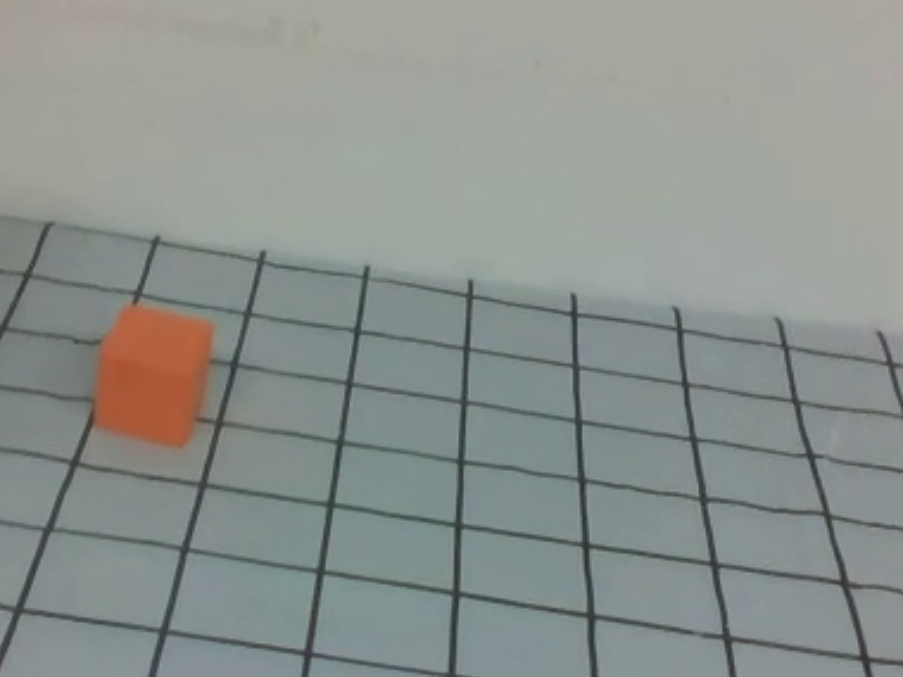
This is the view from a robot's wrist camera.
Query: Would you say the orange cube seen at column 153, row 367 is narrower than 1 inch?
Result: No.
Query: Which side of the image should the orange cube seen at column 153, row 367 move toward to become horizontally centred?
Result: right
